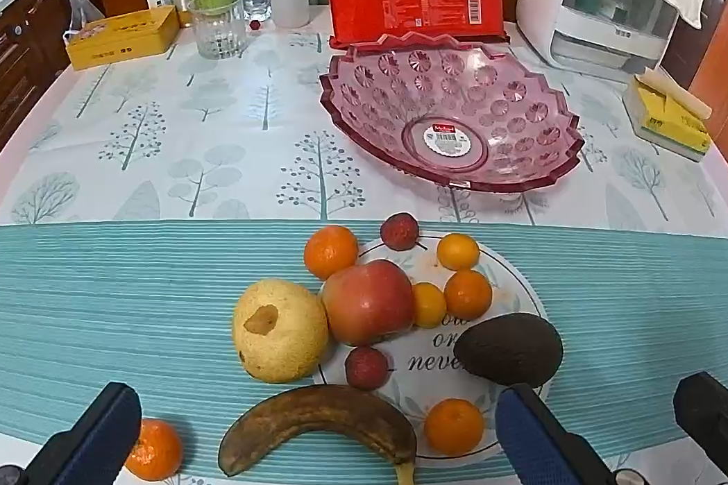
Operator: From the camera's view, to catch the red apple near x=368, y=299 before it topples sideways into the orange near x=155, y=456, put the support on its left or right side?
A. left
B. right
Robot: A
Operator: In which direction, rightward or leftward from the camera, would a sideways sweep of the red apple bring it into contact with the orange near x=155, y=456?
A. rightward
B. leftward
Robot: B
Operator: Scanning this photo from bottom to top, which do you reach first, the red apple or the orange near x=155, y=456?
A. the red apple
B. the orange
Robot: B
